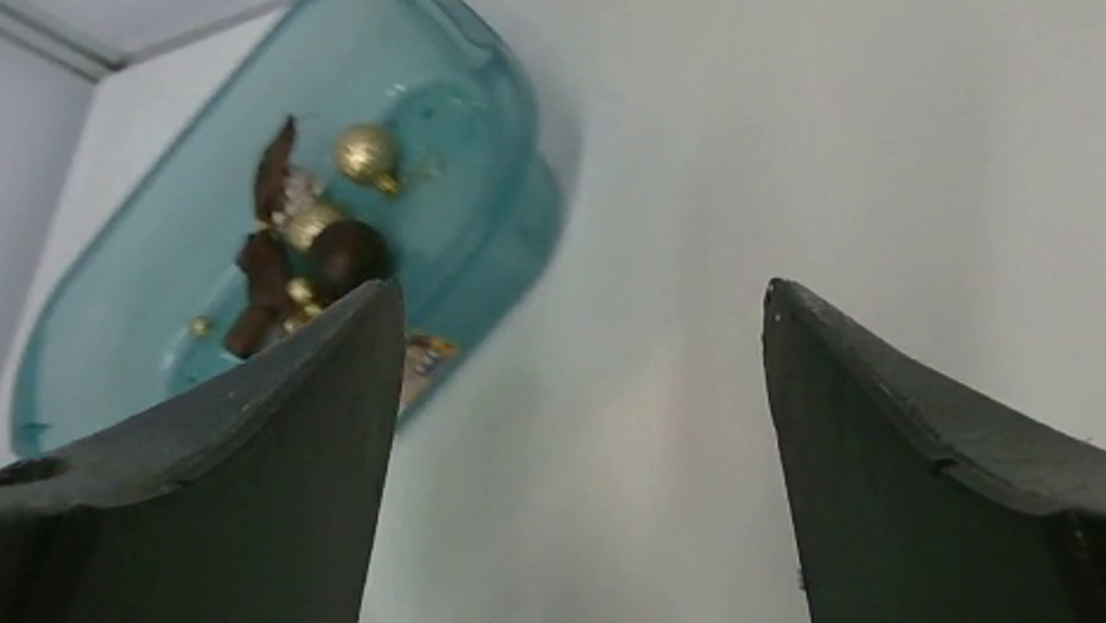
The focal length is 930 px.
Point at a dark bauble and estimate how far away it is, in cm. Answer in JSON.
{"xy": [348, 253], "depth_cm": 51.3}
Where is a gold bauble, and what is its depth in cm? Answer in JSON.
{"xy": [365, 150], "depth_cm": 55.5}
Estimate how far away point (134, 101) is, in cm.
80.9
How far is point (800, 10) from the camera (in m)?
0.459
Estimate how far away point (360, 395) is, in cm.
12.0
